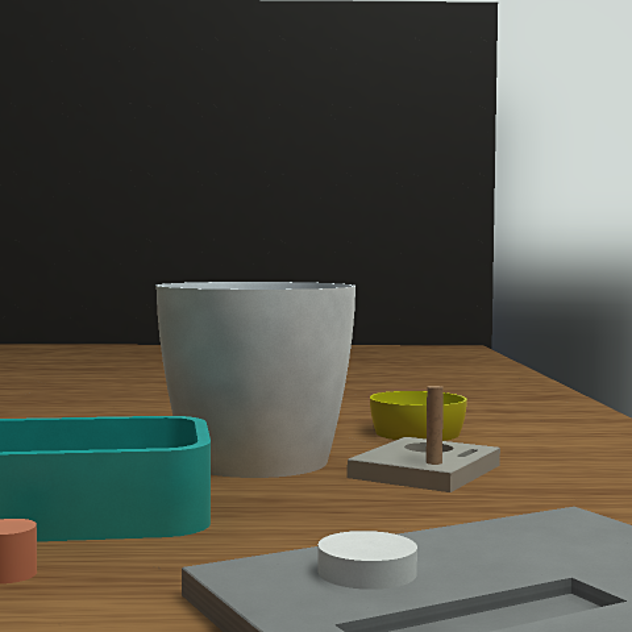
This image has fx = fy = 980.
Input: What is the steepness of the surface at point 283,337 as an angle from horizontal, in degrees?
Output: 85
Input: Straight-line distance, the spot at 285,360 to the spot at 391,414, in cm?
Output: 15.2
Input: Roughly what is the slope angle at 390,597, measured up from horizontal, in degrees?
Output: 0
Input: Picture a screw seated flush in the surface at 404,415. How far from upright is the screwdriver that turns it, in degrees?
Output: 84
